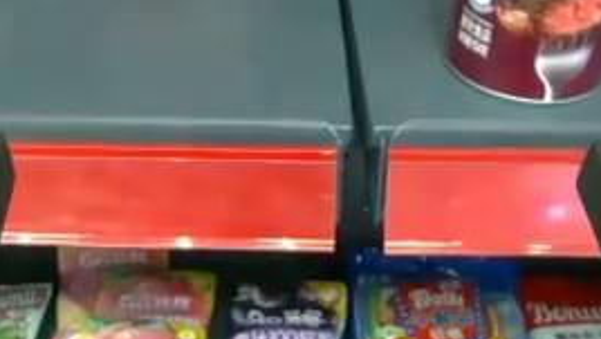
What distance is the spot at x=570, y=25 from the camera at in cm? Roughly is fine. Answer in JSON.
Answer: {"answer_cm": 27}
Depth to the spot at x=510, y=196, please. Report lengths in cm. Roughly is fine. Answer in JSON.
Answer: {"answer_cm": 26}
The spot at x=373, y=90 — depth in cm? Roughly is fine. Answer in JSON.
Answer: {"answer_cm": 28}
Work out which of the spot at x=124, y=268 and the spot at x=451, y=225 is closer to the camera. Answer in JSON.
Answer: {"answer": "spot at x=451, y=225"}
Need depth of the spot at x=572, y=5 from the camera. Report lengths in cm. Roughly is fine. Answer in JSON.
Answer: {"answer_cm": 27}
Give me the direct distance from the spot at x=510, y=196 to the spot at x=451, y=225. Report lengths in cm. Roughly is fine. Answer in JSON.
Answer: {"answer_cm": 2}
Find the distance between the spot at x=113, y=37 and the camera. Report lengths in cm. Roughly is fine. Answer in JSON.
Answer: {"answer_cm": 29}
